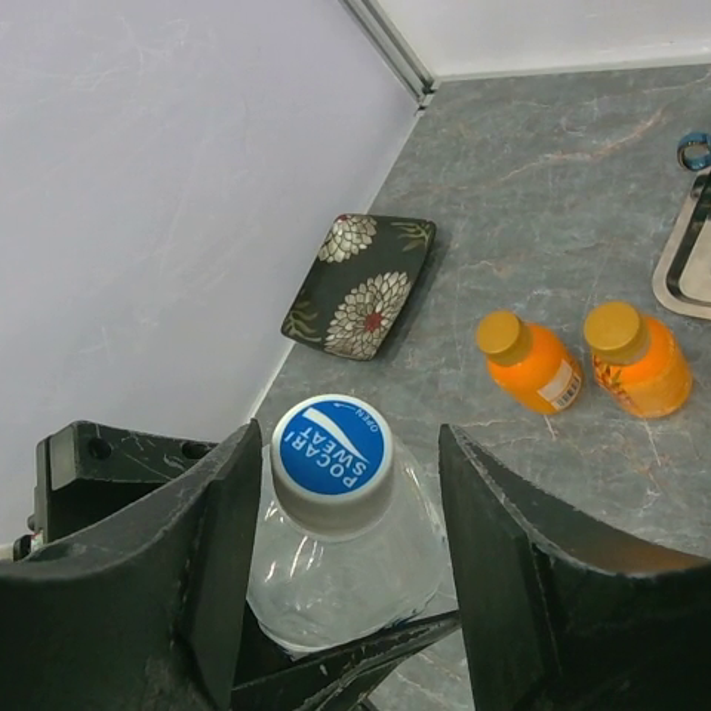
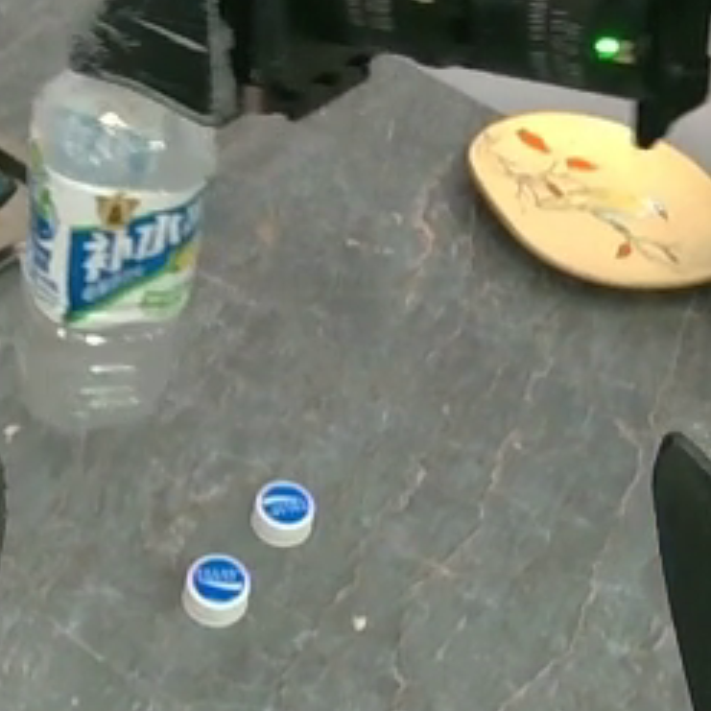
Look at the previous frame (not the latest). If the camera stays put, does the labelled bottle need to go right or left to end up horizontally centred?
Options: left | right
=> left
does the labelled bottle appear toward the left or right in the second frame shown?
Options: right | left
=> left
